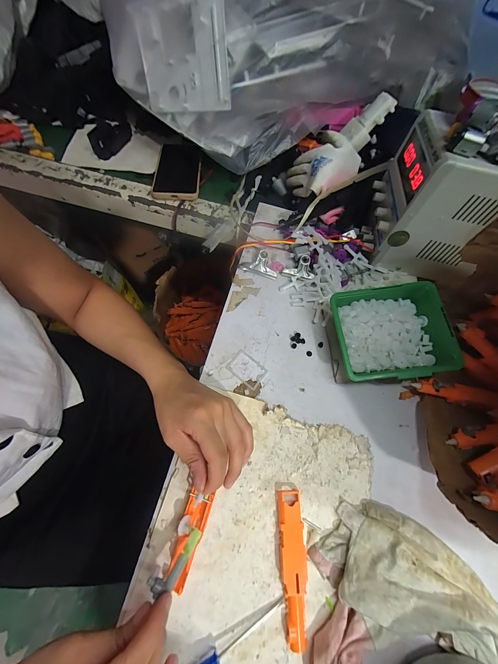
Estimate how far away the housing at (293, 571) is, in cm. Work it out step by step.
Opposite edges: (289, 488), (298, 654)
True size ≈ 15.8 cm
Size in pixels = √((298 - 289)² + (654 - 488)²) = 166 px
Focal length ≈ 250 px
Distance = focal length × true size / size in pixels = 250 × 15.8 / 166 = 23.8 cm
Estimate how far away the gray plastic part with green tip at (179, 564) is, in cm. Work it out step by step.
Opposite edges: (201, 532), (151, 593)
True size ≈ 6.8 cm
Size in pixels = √((201 - 151)² + (593 - 532)²) = 79 px
Distance = focal length × true size / size in pixels = 250 × 6.8 / 79 = 21.5 cm
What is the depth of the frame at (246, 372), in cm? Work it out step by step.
Opposite edges: (226, 363), (259, 390)
True size ≈ 5.3 cm
Size in pixels = √((259 - 226)² + (390 - 363)²) = 43 px
Distance = focal length × true size / size in pixels = 250 × 5.3 / 43 = 30.8 cm
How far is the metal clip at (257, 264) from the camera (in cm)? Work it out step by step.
Opposite edges: (239, 265), (276, 276)
True size ≈ 5.7 cm
Size in pixels = √((276 - 239)² + (276 - 265)²) = 39 px
Distance = focal length × true size / size in pixels = 250 × 5.7 / 39 = 36.5 cm
